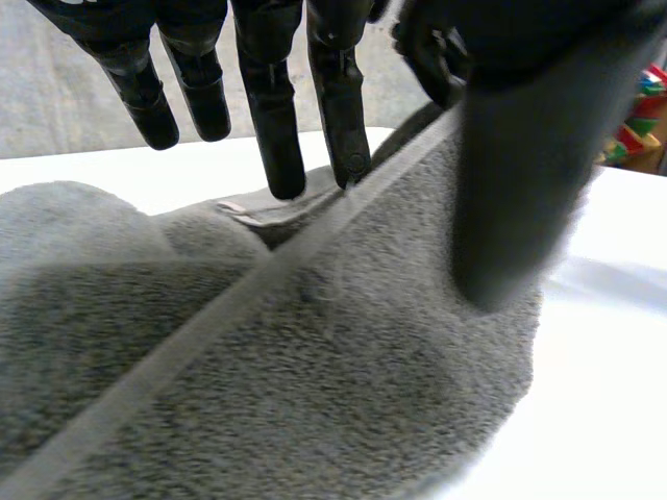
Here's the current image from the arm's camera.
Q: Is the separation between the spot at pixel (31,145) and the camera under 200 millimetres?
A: no
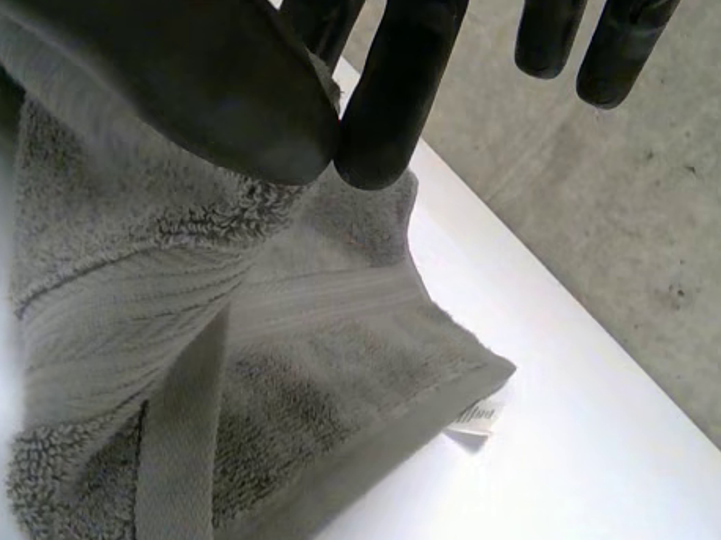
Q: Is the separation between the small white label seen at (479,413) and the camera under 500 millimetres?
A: yes
